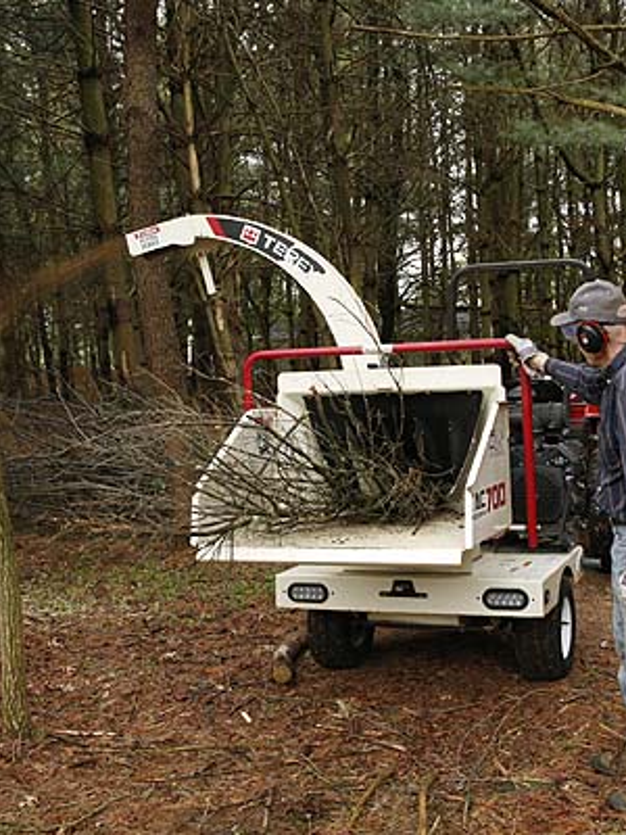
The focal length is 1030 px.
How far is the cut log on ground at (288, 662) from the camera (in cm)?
554.3
